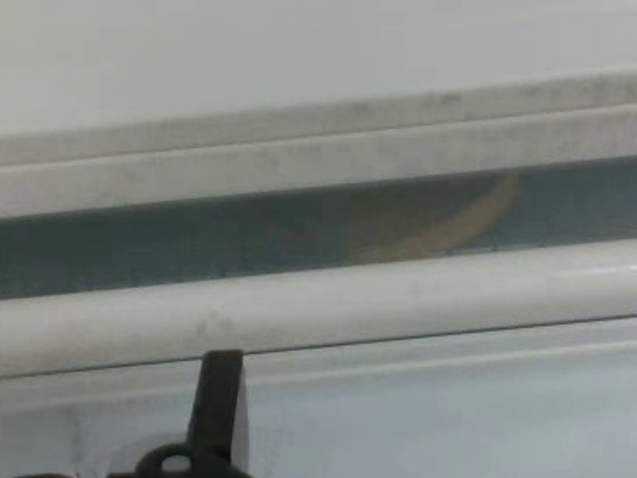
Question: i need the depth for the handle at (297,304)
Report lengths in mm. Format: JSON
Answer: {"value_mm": 300}

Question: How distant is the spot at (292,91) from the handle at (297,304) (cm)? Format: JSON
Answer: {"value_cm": 6.0}

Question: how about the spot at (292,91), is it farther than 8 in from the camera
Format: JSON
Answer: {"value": true}

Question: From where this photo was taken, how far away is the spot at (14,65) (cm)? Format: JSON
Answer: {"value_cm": 29.4}

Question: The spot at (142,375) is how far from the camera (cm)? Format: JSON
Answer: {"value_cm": 55.7}

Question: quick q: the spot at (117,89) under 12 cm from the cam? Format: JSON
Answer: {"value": false}

